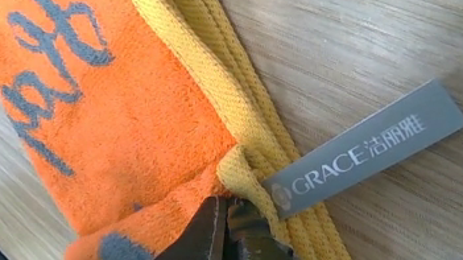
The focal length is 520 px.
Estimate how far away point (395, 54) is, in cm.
11.3
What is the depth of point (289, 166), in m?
0.129
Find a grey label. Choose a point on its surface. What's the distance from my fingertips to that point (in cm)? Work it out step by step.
Where the fingertips would meet: at (227, 211), depth ~ 14.9 cm
Grey label: at (366, 149), depth ~ 11.5 cm
Ahead = object depth - fingertip depth = 11.5 - 14.9 = -3.4 cm
Right of the fingertips ~ 3.2 cm
Down from the fingertips ~ -1.8 cm
Distance = sqrt(ahead**2 + right**2 + down**2) = sqrt((-3.4)**2 + 3.2**2 + (-1.8)**2) = 5.0 cm
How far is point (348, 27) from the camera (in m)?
0.119
